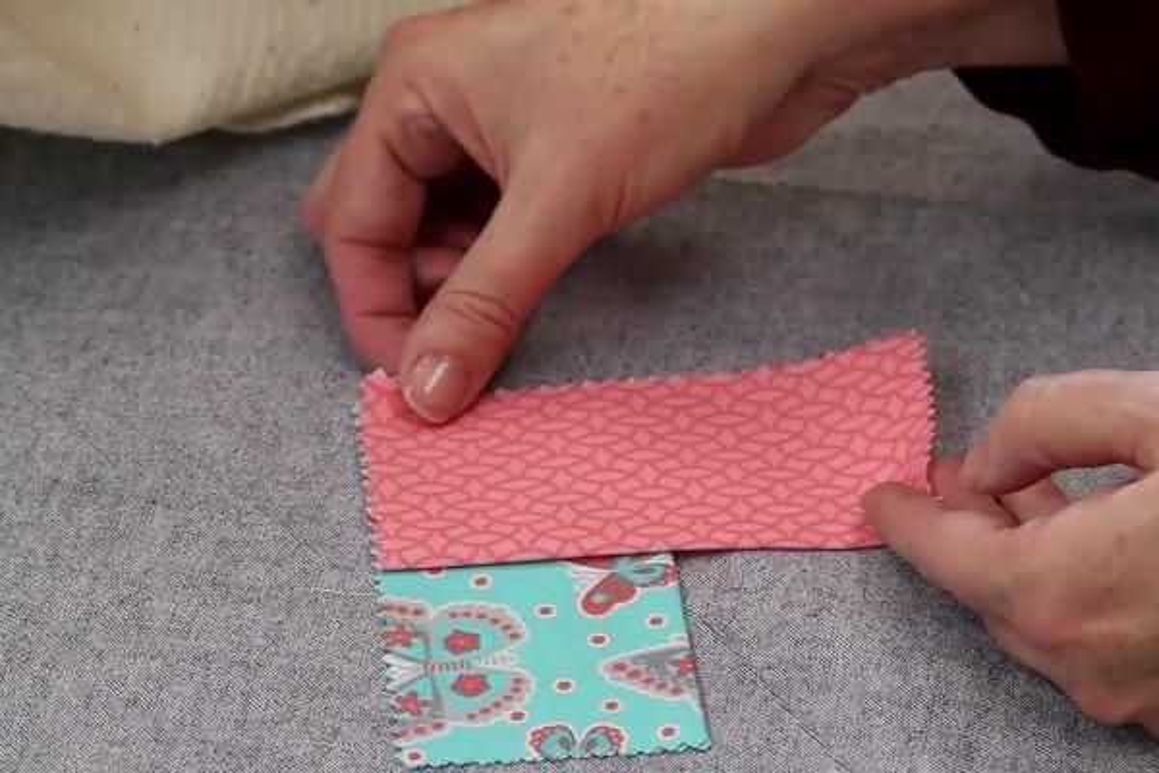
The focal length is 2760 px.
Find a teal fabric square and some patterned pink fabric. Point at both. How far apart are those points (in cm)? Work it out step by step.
Teal fabric square: at (539, 661), depth ~ 55.4 cm
Patterned pink fabric: at (650, 462), depth ~ 59.4 cm
Difference across the image ~ 4.5 cm
Depth difference = 59.4 - 55.4 = 4.0 cm
Distance = sqrt(difference across the image**2 + depth difference**2) = sqrt(4.5**2 + 4.0**2) = 6.0 cm
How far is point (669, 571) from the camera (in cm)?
57.2
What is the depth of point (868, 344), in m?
0.620
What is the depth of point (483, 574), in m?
0.571
